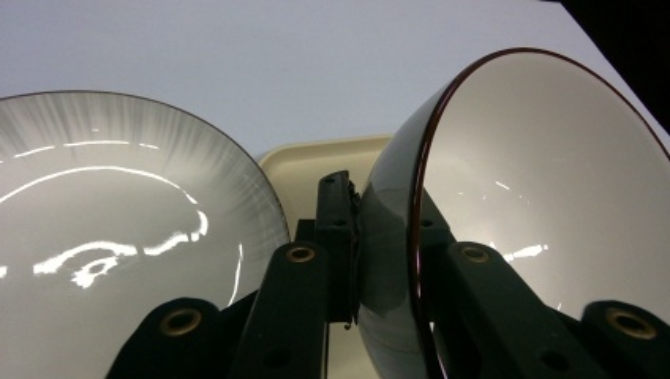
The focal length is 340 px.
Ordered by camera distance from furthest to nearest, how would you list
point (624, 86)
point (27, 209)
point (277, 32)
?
point (624, 86) → point (277, 32) → point (27, 209)

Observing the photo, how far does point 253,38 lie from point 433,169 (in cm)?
20.2

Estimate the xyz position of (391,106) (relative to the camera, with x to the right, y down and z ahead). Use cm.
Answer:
(5.0, -7.4, 30.5)

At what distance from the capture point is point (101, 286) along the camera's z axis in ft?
0.55

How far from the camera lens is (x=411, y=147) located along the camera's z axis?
0.09 meters

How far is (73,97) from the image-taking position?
17.8cm

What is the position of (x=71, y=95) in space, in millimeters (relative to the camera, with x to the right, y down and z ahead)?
(-137, -49, 177)

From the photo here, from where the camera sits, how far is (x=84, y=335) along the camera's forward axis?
0.16 m

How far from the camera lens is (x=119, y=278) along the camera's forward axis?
0.17m

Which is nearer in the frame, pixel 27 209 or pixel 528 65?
pixel 528 65

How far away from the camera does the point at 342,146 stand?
0.25 m

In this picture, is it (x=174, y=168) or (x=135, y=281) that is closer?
(x=135, y=281)

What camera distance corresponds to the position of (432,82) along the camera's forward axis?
13.49 inches

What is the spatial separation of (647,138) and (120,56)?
0.979 ft

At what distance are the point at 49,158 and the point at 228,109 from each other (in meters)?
0.11

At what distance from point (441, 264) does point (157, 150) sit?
18.2 centimetres

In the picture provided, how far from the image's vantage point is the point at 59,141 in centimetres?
18.1

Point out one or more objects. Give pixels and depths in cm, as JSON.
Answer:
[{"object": "white ribbed plate", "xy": [95, 206], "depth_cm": 18.1}]
